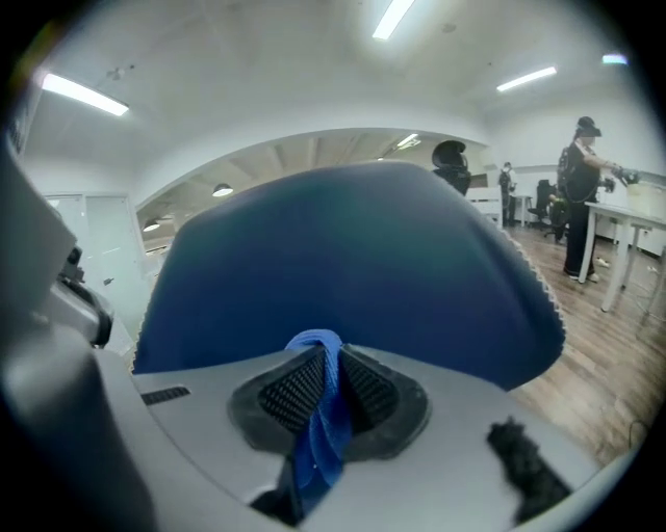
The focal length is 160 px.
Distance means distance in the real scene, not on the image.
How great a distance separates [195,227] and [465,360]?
0.256 m

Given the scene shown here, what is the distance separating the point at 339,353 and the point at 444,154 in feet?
3.752

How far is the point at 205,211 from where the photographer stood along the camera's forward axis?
11.9 cm

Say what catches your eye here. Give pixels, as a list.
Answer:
- ceiling light [395, 16]
- white desk [630, 223]
- person [582, 188]

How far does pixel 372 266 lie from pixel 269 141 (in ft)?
9.179

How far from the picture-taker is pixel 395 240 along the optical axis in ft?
0.349

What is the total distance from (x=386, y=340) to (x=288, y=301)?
7.1 centimetres

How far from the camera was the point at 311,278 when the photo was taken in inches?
4.19

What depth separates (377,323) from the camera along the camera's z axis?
98 millimetres

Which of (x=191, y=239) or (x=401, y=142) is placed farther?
(x=401, y=142)

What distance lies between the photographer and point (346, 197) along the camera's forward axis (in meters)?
0.114

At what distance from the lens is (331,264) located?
0.107 meters

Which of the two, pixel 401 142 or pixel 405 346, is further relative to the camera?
pixel 401 142

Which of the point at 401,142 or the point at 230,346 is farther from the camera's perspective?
the point at 401,142

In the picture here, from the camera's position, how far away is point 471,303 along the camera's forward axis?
0.092 m

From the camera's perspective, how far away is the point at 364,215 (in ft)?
0.364

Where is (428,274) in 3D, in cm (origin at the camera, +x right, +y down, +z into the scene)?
(6.6, 0.5, 10.1)

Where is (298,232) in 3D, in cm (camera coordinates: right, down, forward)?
(-2.7, -2.6, 11.2)
